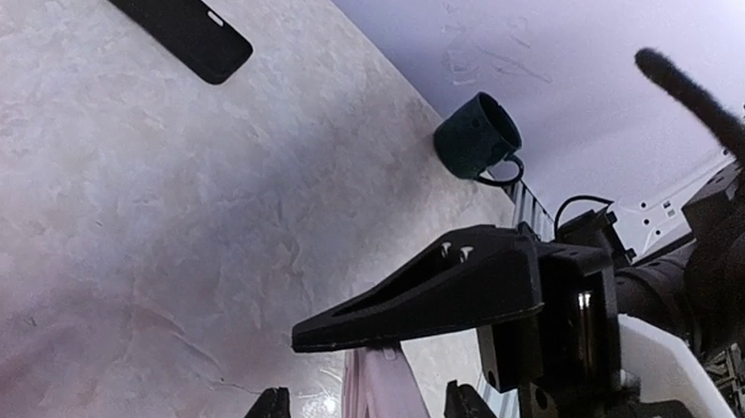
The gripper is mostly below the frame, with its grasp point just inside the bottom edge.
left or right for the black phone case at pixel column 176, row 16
Left.

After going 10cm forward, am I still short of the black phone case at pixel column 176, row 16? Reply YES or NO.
YES.

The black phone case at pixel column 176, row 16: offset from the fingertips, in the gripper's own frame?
Left by 16.7cm, up by 7.4cm, forward by 32.0cm.

